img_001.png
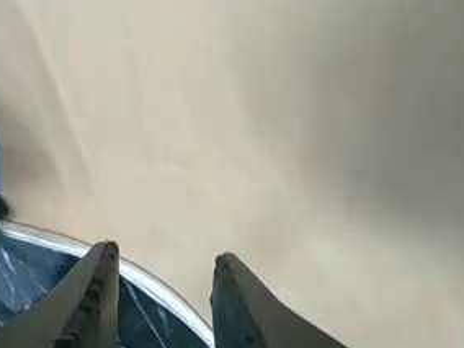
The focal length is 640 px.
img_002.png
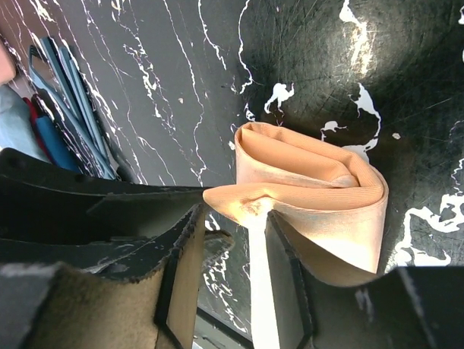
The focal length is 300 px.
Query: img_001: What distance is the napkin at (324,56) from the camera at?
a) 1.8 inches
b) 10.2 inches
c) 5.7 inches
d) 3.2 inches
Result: c
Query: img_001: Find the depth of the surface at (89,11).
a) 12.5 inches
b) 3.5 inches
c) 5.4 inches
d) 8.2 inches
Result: d
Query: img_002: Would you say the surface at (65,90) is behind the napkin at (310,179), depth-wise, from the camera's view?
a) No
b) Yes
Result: b
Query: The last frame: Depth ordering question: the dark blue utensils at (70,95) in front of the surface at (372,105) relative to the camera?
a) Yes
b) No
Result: b
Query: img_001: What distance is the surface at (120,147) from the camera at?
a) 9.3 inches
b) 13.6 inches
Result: a
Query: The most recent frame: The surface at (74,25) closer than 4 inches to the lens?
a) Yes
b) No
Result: b
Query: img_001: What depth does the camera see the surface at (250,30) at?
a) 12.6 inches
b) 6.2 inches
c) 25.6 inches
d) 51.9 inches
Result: b
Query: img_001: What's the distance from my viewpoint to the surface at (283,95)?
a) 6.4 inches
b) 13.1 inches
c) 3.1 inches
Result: a
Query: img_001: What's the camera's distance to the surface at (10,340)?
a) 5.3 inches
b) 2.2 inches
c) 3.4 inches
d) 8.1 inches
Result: c
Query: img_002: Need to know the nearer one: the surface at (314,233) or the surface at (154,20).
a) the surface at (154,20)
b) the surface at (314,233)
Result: b
